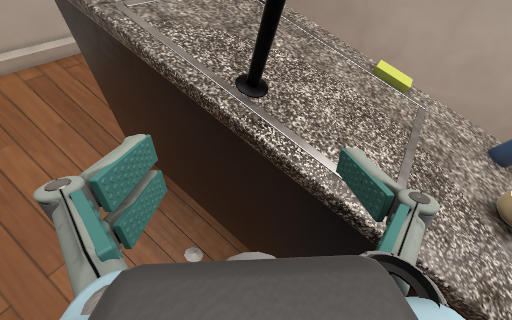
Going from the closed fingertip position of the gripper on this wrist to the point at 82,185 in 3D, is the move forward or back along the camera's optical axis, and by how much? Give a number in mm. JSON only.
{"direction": "back", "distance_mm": 56}

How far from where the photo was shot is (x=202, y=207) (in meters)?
1.17

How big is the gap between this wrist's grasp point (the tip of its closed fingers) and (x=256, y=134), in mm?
287

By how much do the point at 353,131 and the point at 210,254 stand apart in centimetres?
100.8

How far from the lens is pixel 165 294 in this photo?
19 millimetres

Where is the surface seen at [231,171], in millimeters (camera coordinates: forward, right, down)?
(628, -79, 37)

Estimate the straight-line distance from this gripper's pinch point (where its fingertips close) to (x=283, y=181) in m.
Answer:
0.36

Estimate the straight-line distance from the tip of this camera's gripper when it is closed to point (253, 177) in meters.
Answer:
0.43

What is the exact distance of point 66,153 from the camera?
1.20 meters

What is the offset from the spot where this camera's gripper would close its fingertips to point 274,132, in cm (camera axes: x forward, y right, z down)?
(29.6, 4.5, -6.2)

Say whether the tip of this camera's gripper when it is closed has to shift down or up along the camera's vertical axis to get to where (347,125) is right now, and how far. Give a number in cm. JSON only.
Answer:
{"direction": "up", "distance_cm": 9.0}

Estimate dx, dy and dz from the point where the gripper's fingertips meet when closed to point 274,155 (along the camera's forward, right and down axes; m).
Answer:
(0.278, 0.043, -0.011)

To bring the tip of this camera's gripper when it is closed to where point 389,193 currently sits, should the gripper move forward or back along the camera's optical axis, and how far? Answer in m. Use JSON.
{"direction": "back", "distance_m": 0.043}

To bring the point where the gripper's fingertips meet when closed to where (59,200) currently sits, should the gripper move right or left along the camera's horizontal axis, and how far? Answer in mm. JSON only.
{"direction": "left", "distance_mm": 66}

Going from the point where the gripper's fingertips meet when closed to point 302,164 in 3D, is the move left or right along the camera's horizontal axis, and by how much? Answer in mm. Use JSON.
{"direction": "right", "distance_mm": 100}

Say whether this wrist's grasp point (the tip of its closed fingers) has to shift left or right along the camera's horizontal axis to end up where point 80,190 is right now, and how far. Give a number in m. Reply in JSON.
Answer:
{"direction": "left", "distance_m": 0.062}

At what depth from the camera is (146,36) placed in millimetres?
485

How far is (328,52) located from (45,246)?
5.045 feet

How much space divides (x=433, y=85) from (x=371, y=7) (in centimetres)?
130.2

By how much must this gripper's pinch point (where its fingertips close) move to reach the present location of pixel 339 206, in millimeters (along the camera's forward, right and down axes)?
(254, 169, 91)
